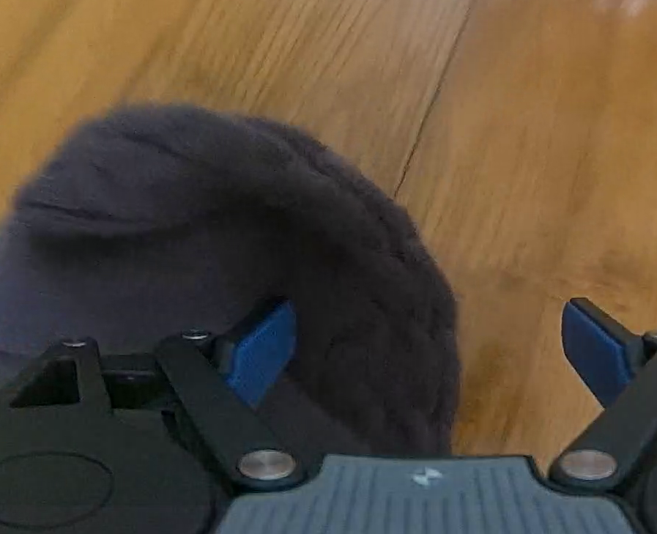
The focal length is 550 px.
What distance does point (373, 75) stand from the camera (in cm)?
24.1

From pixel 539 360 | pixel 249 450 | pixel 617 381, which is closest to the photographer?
pixel 249 450

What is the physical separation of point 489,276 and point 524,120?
0.252ft

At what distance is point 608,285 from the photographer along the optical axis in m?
0.213

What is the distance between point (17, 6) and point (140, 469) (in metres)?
0.314

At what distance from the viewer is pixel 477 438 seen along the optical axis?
7.95 inches

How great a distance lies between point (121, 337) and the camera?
0.150 meters

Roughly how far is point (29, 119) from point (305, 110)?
0.482 feet

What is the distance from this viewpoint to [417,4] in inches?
9.86

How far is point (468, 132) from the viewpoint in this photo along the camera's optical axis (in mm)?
232

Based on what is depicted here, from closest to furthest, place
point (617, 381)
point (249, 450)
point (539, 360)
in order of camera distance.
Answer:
point (249, 450)
point (617, 381)
point (539, 360)

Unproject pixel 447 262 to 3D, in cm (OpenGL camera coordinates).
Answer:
(4.8, 0.2, -21.9)

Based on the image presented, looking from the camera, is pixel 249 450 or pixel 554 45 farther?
pixel 554 45

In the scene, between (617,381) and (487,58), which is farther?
(487,58)

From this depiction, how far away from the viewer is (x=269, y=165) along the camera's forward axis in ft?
0.475

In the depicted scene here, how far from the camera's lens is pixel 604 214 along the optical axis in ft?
0.722

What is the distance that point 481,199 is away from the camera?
0.225m

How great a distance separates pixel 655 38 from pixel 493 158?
0.432 feet

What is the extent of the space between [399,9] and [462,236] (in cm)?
12.1

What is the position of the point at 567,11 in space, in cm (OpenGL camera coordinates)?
(12.5, 13.6, -24.7)

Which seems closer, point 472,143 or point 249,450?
point 249,450

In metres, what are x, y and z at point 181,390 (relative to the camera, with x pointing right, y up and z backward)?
(-0.025, -0.021, -0.087)

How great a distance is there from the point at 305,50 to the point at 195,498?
0.741 feet
